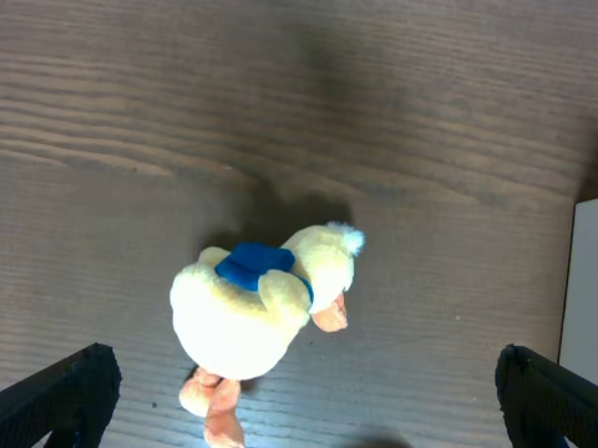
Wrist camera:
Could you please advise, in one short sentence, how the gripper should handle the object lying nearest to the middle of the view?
Grip it gently around its plump body, as it looks soft and could be squashed.

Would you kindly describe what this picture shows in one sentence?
A pale-yellow plush duck with a blue neckerchief and orange feet lies on a dark wooden surface, with two black gripper tips at the lower corners and part of a whitish object at the right edge.

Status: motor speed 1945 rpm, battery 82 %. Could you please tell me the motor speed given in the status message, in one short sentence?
The motor speed is 1945 rpm.

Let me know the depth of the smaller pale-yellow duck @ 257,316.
0.217 meters

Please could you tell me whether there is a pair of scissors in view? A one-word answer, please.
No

